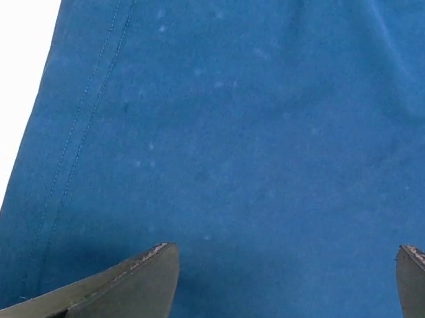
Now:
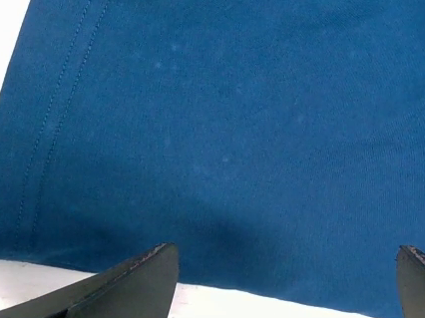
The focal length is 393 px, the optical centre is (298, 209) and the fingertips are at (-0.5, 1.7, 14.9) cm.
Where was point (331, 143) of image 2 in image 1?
[304, 211]
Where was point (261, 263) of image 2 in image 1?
out of view
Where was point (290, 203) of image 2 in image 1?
[271, 270]
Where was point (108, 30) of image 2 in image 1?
[92, 141]
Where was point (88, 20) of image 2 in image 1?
[74, 135]
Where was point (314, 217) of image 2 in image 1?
[297, 280]
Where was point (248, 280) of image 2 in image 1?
out of view
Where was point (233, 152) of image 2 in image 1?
[213, 230]
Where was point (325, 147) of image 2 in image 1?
[298, 215]
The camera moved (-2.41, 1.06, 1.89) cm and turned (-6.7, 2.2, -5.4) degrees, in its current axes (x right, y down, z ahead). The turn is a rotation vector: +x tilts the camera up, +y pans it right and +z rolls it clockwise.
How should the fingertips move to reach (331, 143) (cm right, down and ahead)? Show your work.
Same point in image 1: (304, 211)
Lens distortion: small
Corrected for the turn = (304, 211) rotated by (6.7, -2.2, 5.4) degrees = (291, 165)
Parallax in x = 291 − 331 = -40 px
Pixels from centre = 291 − 298 = -7 px
Depth = (focal length × move right − pixels from centre × move ahead) ÷ parallax = (393 × (-2.41) − (-7) × 1.89) ÷ (-40) = (-947.13 − (-13.23)) ÷ (-40) = -933.9 ÷ (-40) = 23.3 cm
Right of the camera = (x − centre x) × depth ÷ focal length = (331 − 298) × 23.3 ÷ 393 = 2.0 cm
Down from the camera = (y − centre y) × depth ÷ focal length = (143 − 209) × 23.3 ÷ 393 = -3.9 cm
Offset = (right, down, depth) − fingertips = (2.0, -3.9, 23.3) − (-0.5, 1.7, 14.9) = (2.5, -5.6, 8.4) cm
If I closed now, would that point be between the fingertips? no
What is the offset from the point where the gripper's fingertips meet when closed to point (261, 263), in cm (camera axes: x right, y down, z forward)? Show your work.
Same point in image 1: out of view, so can't triangulate
Depth ≈ 23.3 cm
Right of the camera = (x − centre x) × depth ÷ focal length = (261 − 298) × 23.3 ÷ 393 = -2.2 cm
Down from the camera = (y − centre y) × depth ÷ focal length = (263 − 209) × 23.3 ÷ 393 = 3.2 cm
Offset = (right, down, depth) − fingertips = (-2.2, 3.2, 23.3) − (-0.5, 1.7, 14.9) = (-1.7, 1.5, 8.4) cm
If I closed now, would that point be between the fingertips? no
